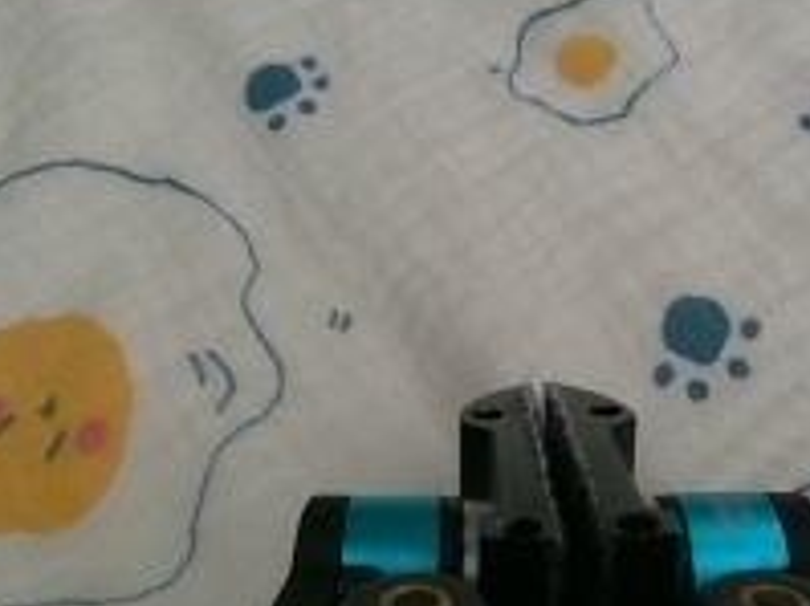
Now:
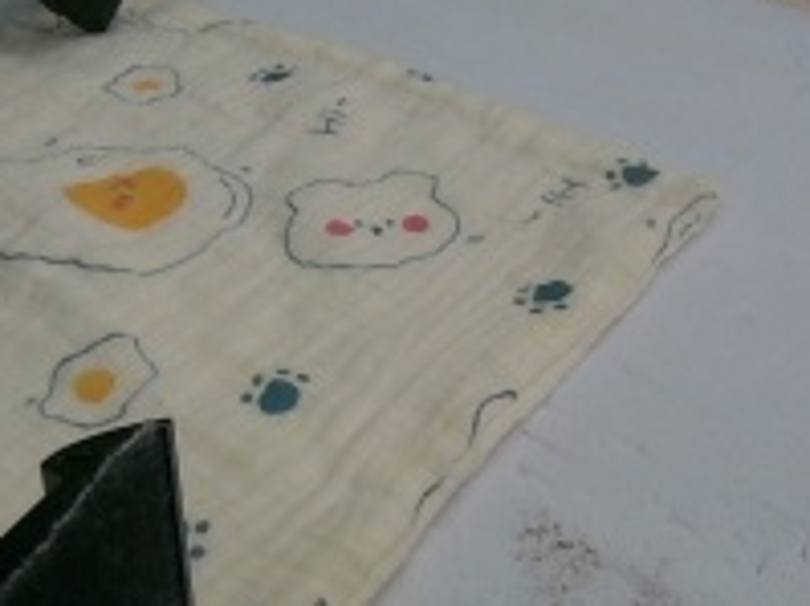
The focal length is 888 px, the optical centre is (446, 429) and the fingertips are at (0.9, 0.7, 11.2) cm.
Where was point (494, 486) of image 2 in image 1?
out of view
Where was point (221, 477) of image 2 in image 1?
[776, 248]
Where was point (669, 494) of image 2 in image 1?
out of view
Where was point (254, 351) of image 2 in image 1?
out of view
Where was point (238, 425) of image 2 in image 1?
[798, 165]
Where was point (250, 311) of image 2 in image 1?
out of view
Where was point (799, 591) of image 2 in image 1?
out of view
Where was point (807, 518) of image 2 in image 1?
out of view
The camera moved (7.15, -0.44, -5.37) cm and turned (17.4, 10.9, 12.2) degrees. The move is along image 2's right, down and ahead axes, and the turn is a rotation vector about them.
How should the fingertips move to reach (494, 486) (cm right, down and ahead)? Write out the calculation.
In image 1: out of view, so can't triangulate
Estimated depth ≈ 19.6 cm
Right of the camera = (x - centre x) · depth / focal length = (494 - 446) · 19.6 / 888 = 1.1 cm
Down from the camera = (y - centre y) · depth / focal length = (486 - 429) · 19.6 / 888 = 1.3 cm
Offset = (right, down, depth) - fingertips = (1.1, 1.3, 19.6) - (0.9, 0.7, 11.2) = (0.2, 0.6, 8.4) cm
Between the fingers? no
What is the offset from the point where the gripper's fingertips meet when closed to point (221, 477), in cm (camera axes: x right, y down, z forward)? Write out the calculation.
In image 1: (776, 248)
Lens distortion: small
Corrected for the turn = (776, 248) rotated by (-17.4, -10.9, -12.2) degrees = (575, 478)
Parallax in x = 575 - 221 = 354 px
Pixels from centre = 575 - 446 = 129 px
Depth = (focal length · move right - pixels from centre · move ahead) / parallax = (888 · 7.15 - 129 · (-5.37)) / 354 = (6349.2 - (-692.73)) / 354 = 7041.93 / 354 = 19.9 cm
Right of the camera = (x - centre x) · depth / focal length = (221 - 446) · 19.9 / 888 = -5.0 cm
Down from the camera = (y - centre y) · depth / focal length = (477 - 429) · 19.9 / 888 = 1.1 cm
Offset = (right, down, depth) - fingertips = (-5.0, 1.1, 19.9) - (0.9, 0.7, 11.2) = (-5.9, 0.4, 8.7) cm
Between the fingers? no
